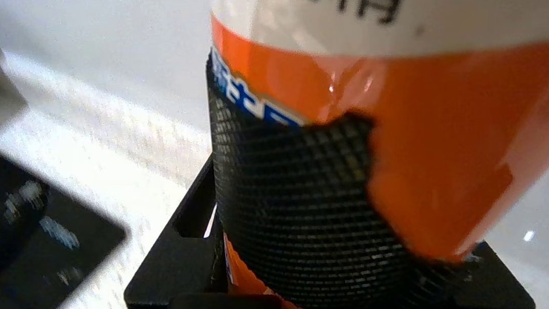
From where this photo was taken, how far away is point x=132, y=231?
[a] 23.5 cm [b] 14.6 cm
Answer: [a]
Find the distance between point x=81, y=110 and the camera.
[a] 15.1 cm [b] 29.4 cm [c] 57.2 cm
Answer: [b]
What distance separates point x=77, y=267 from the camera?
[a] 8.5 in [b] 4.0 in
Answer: [a]
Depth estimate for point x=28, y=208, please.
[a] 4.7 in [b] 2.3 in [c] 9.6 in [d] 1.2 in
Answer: [c]
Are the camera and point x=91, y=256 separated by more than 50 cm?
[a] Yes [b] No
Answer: [b]
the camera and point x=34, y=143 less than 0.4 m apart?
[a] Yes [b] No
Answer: [a]
